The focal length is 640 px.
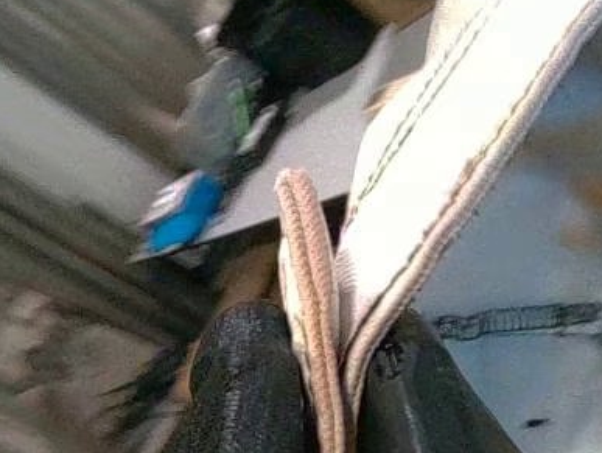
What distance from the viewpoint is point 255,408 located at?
0.064 meters

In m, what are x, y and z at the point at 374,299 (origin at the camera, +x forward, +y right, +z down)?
(0.075, 0.009, 0.009)

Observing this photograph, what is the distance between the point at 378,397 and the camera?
0.221ft

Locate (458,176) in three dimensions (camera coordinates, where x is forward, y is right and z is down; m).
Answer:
(0.075, 0.018, -0.006)

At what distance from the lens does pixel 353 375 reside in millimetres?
71

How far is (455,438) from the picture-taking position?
2.42 inches

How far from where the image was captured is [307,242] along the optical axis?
0.268ft

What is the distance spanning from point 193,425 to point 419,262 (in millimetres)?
31

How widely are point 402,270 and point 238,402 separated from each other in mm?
24

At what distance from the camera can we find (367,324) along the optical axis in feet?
0.242

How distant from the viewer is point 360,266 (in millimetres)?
81

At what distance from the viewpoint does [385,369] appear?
0.070 m

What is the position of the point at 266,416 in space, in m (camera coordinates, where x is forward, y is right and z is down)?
(0.064, -0.004, 0.020)

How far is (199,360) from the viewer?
76 millimetres
